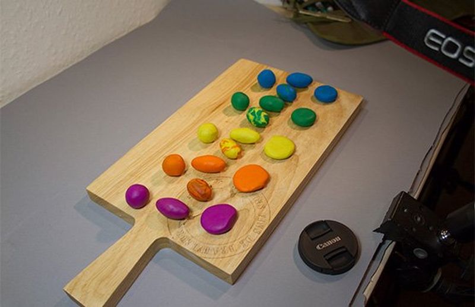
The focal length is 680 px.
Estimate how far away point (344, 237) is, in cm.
70.5
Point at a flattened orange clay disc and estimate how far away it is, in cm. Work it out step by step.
Position in the image: (250, 178)
Endpoints: (233, 182), (268, 174)
Apparent size = sqrt((268 - 233)^2 + (182 - 174)^2) = 36 px
Real size ≈ 4.0 cm
Depth = focal length * real size / apparent size = 680 * 4.0 / 36 = 75.6 cm
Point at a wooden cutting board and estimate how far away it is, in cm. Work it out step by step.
Position in the image: (190, 147)
Endpoints: (66, 292), (342, 90)
Apparent size = sqrt((342 - 66)^2 + (292 - 90)^2) = 342 px
Real size ≈ 37.7 cm
Depth = focal length * real size / apparent size = 680 * 37.7 / 342 = 75.0 cm
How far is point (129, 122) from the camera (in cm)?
86.5
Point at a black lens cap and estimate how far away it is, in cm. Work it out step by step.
Position in the image: (328, 247)
Endpoints: (300, 236), (357, 257)
Apparent size = sqrt((357 - 300)^2 + (257 - 236)^2) = 61 px
Real size ≈ 6.2 cm
Depth = focal length * real size / apparent size = 680 * 6.2 / 61 = 69.1 cm
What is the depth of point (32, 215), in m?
0.753
